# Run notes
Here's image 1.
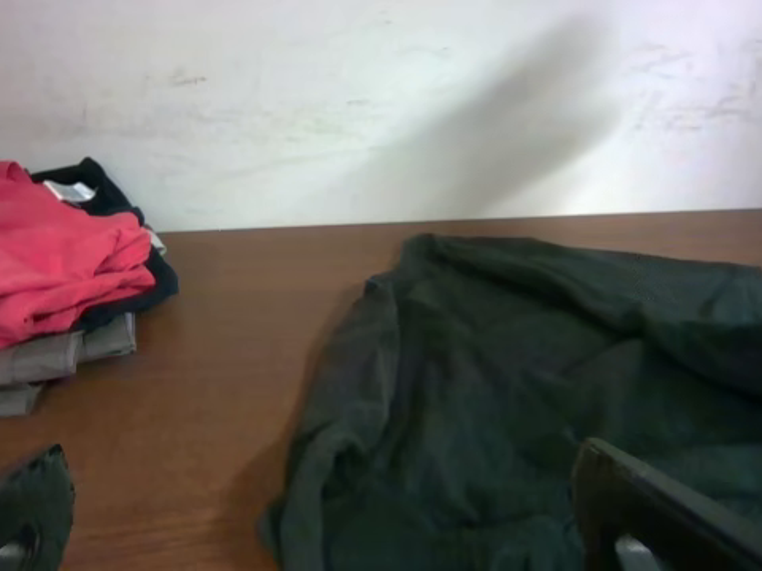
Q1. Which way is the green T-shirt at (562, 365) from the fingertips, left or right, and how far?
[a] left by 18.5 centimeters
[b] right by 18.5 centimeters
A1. b

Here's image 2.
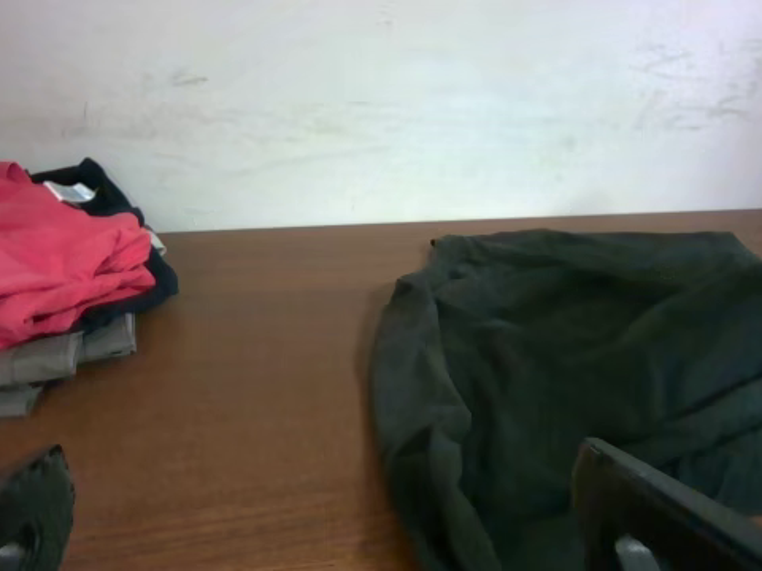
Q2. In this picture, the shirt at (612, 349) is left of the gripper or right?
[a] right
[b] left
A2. a

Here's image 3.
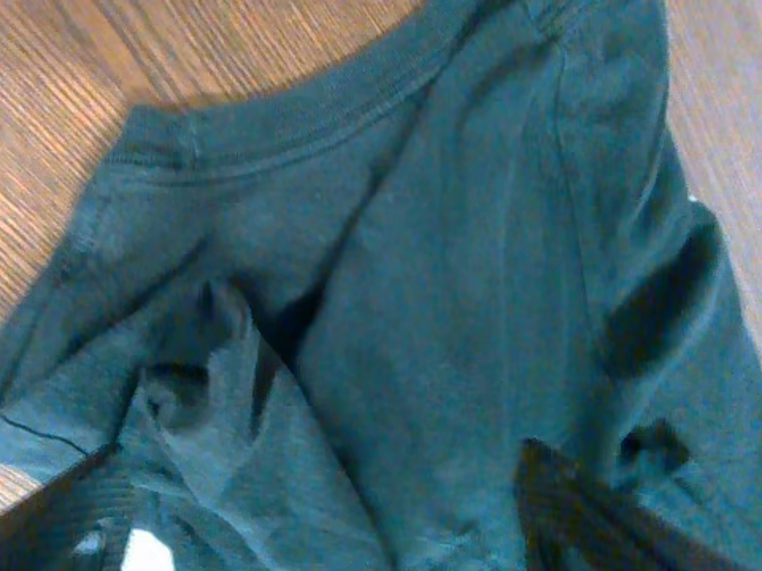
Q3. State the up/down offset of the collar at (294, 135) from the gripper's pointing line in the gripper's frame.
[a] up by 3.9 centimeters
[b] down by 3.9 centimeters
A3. a

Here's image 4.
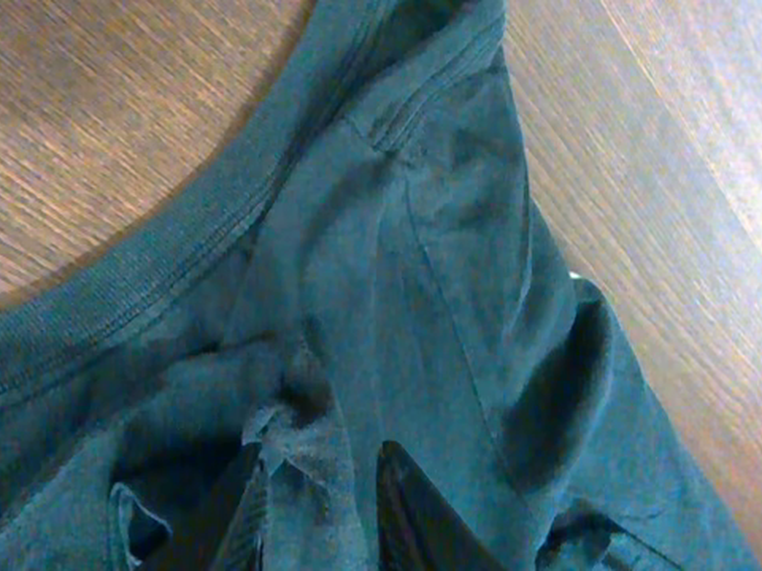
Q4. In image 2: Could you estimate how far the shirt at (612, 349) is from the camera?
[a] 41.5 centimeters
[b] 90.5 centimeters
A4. a

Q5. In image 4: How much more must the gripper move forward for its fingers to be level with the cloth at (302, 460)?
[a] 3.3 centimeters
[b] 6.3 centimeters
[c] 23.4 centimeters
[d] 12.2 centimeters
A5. b

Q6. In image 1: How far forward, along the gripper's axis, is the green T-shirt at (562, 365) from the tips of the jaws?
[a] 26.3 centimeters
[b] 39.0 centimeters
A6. a

